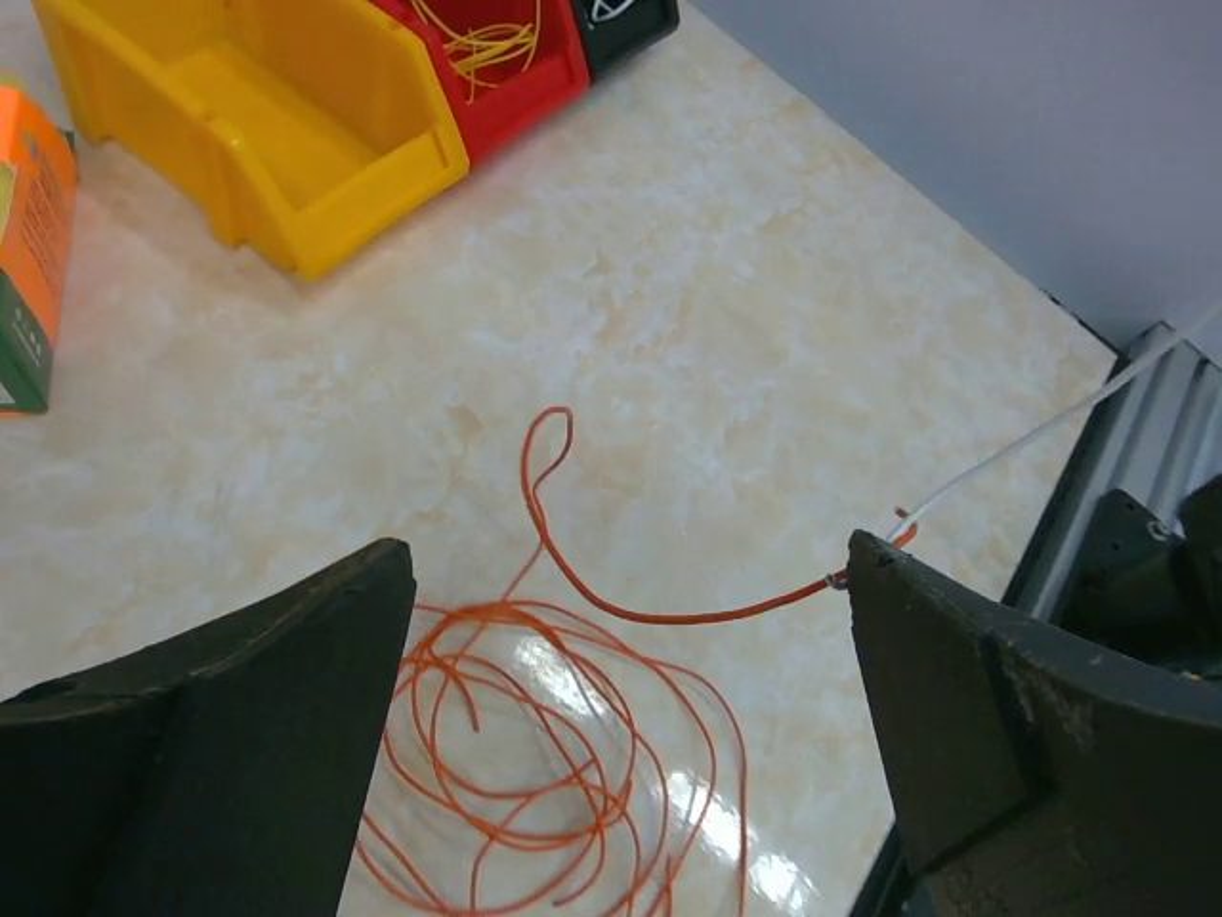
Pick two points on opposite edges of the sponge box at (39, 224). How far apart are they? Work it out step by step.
True size: about 12.9 cm
Edge pixels: (39, 107), (39, 411)
Size in the image = 411 - 107 = 304 px
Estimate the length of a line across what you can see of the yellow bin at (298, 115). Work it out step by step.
True size: about 18.4 cm
Edge pixels: (88, 139), (461, 139)
Size in the image = 461 - 88 = 373 px
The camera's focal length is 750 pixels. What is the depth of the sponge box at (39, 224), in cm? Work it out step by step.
Depth = focal length * true size / size in the image = 750 * 12.9 / 304 = 31.8 cm
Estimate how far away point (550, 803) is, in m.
0.300
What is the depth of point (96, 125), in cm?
36.5
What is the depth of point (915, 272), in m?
0.542
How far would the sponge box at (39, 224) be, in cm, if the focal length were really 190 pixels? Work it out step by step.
Depth = focal length * true size / size in the image = 190 * 12.9 / 304 = 8.1 cm
